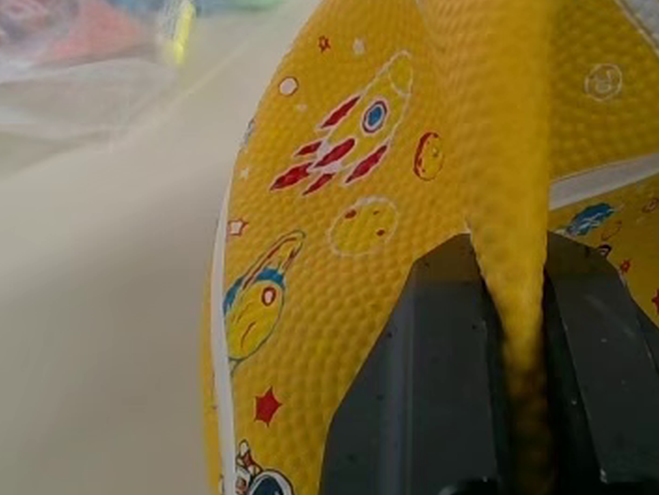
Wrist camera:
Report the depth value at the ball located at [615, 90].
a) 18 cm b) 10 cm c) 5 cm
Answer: b)
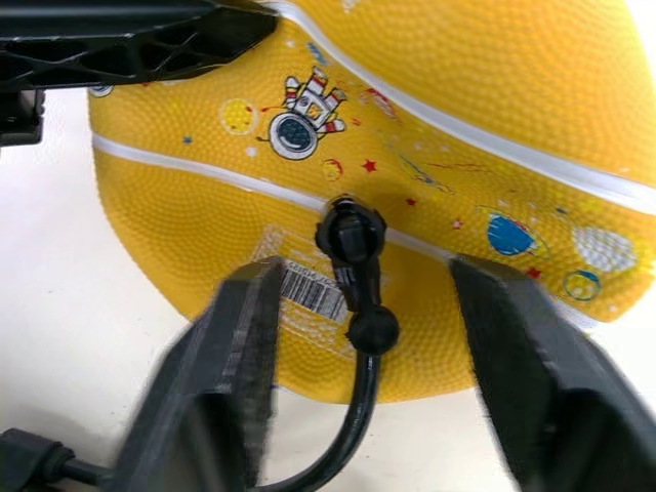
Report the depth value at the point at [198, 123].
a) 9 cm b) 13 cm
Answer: b)
